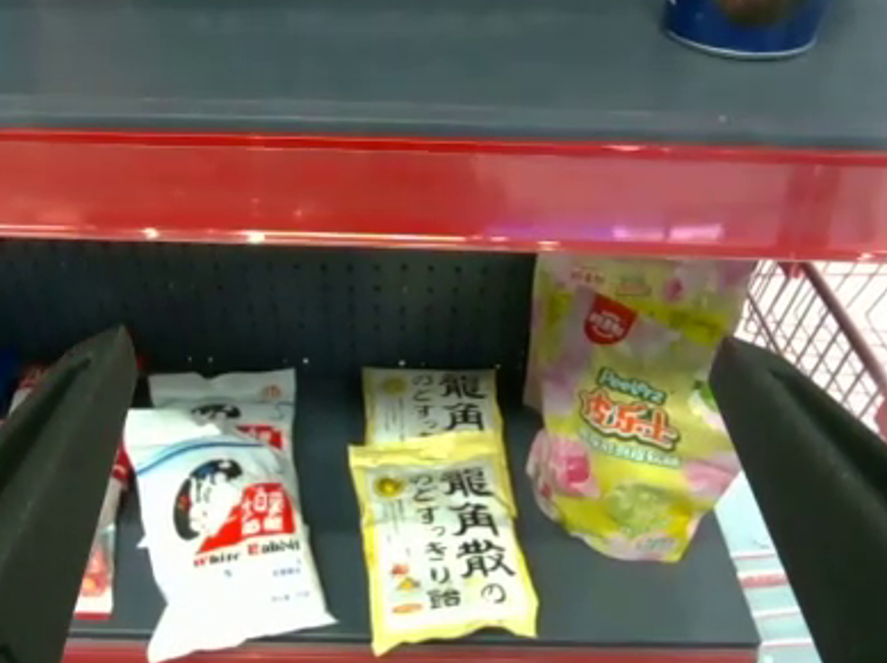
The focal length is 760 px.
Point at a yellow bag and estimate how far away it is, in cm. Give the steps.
Location: (452, 591)
Endpoints: (365, 550), (515, 532)
Size in the image = √((515 − 365)² + (550 − 532)²) = 151 px
Physical size ≈ 10.5 cm
Distance from the camera = focal length × physical size ÷ size in the image = 760 × 10.5 ÷ 151 = 52.8 cm
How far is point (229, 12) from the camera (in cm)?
31.5
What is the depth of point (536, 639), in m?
0.497
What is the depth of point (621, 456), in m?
0.492
